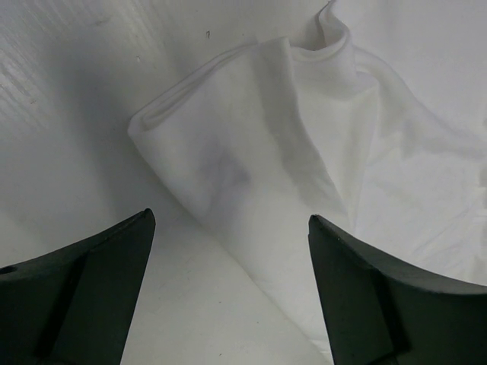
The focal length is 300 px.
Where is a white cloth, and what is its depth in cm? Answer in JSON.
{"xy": [281, 133], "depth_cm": 20.6}
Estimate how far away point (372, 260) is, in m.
0.088
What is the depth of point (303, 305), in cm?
31.6
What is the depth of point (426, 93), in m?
0.245
